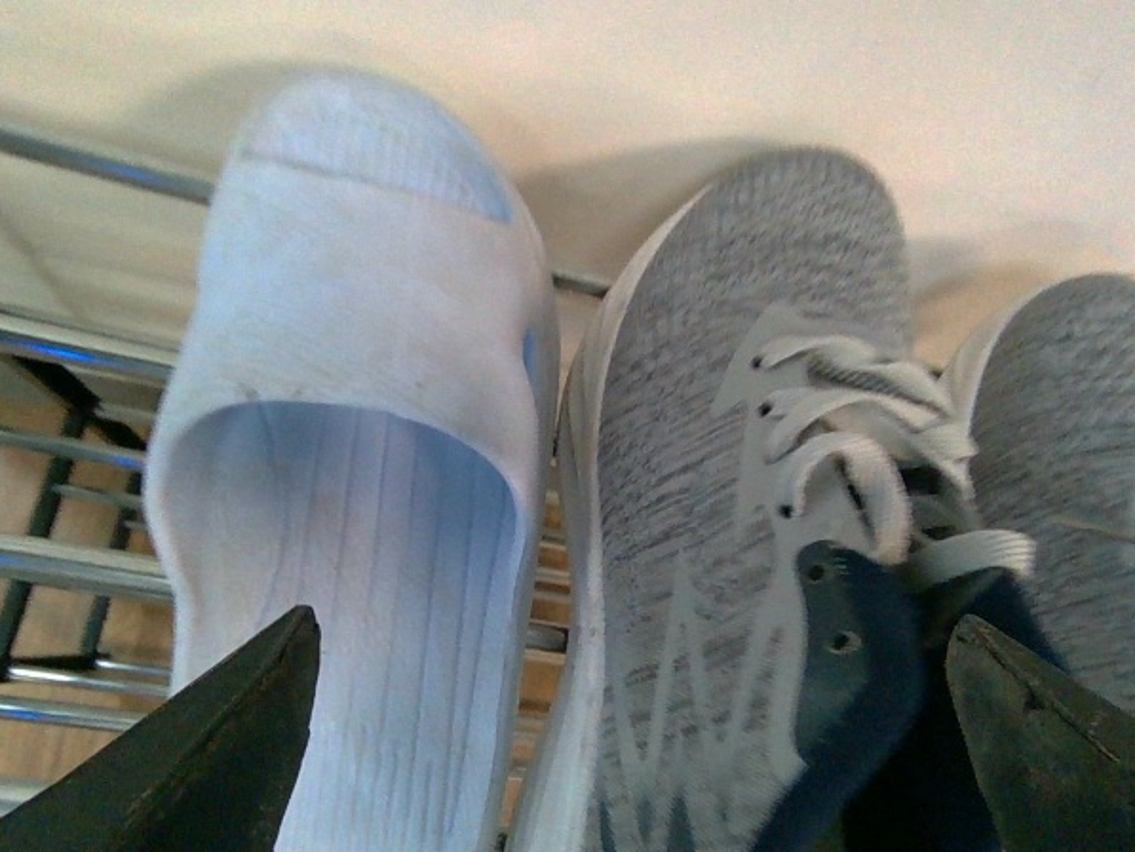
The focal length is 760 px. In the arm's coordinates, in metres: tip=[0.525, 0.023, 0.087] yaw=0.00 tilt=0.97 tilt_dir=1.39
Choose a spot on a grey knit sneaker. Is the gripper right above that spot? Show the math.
Grey knit sneaker: pixel (1069, 385)
Where the gripper would land: (497, 713)
Error right in the image ~ 0.172 m
Error up in the image ~ 0.103 m
Image right, in the arm's axes = (cos(yaw), sin(yaw)) = (cos(0.00), sin(0.00)) = (1.000, 0.000)
Image up, in the arm's axes = (-sin(yaw), cos(yaw)) = (0.000, 1.000)
Move = error right * image right + error up * image up = 0.172 * (1.000, 0.000) + 0.103 * (0.000, 1.000) = (0.172, 0.103) m
Target = tip + move = (0.525, 0.023) + (0.172, 0.103) = (0.697, 0.126) m
Length of the move = sqrt(0.172**2 + 0.103**2) = 0.200 m
Lined up (within 0.02 m)? 0.200 >= 0.02, so no
